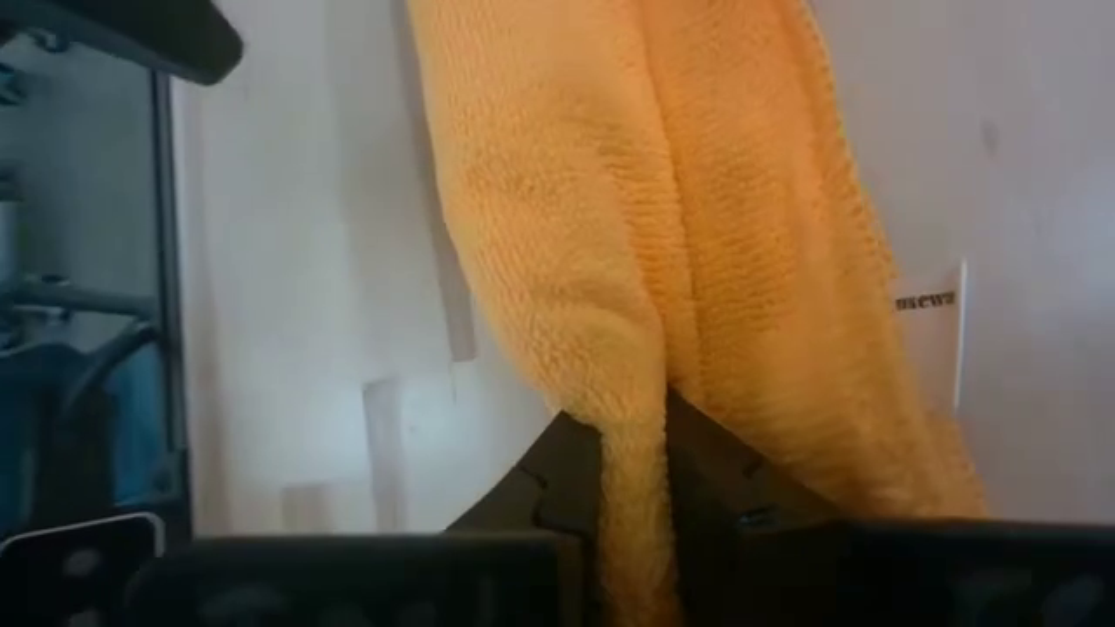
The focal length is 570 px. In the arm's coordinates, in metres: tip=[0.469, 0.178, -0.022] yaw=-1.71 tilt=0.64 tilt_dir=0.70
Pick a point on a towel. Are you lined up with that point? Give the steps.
Towel: at (668, 234)
Spot straight below the gripper: (610, 411)
Offset right in the picture ≈ 0.014 m
Offset up in the picture ≈ 0.032 m
Picture right, in the arm's axes = (cos(yaw), sin(yaw)) = (cos(-1.71), sin(-1.71)) = (-0.139, -0.990)
Picture up, in the arm's axes = (-sin(yaw), cos(yaw)) = (0.990, -0.139)
Move = offset right × picture right + offset up × picture up = 0.014 × (-0.139, -0.990) + 0.032 × (0.990, -0.139) = (0.030, -0.018) m
Goal = tip + move = (0.469, 0.178) + (0.030, -0.018) = (0.499, 0.160) m
Distance to move = √(0.030² + (-0.018)²) = 0.035 m
Lined up (within 0.02 m)? 0.035 ≥ 0.02, so no
